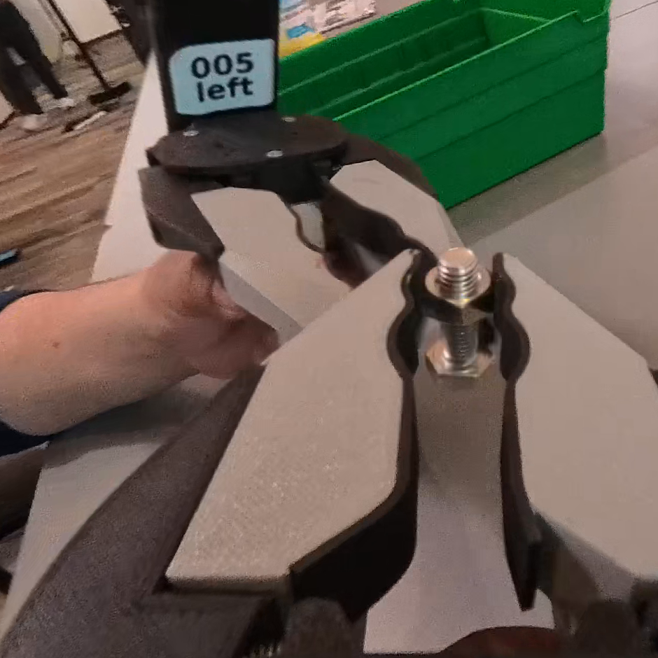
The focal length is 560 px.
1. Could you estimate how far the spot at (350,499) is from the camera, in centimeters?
7.4 centimeters
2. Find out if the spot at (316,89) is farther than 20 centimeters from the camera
yes
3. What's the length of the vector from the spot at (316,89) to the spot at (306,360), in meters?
0.497 meters
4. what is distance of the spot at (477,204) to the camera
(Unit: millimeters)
416 millimeters
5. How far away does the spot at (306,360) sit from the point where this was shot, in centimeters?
10.0 centimeters
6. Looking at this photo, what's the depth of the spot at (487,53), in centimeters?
35.2 centimeters
